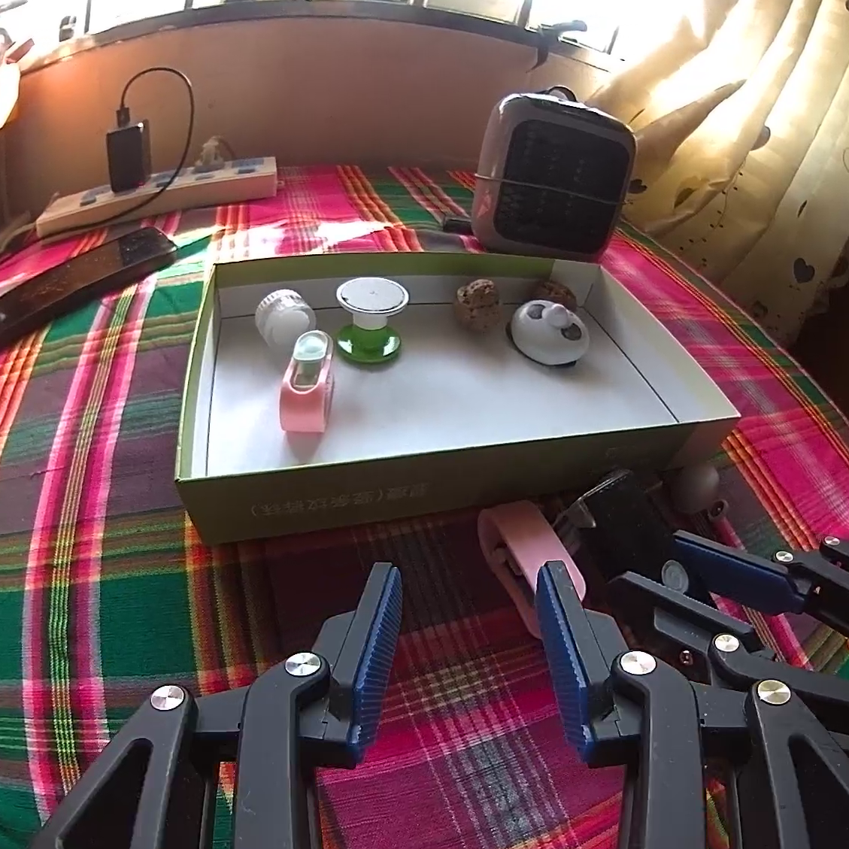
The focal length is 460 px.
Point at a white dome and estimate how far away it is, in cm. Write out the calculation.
Pixel: (548, 330)
Edge pixels: (515, 311), (582, 357)
Size in the image = sqrt((582 - 515)^2 + (357 - 311)^2) = 81 px
Real size ≈ 4.6 cm
Distance = focal length * real size / size in the image = 460 * 4.6 / 81 = 26.1 cm
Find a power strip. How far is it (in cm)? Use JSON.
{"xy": [159, 195], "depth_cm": 30.1}
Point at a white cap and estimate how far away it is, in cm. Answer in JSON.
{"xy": [283, 315], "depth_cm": 19.6}
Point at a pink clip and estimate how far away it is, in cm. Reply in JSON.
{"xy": [528, 548], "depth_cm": 14.6}
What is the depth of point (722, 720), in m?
0.062
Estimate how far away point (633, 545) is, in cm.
14.8
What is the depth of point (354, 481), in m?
0.139
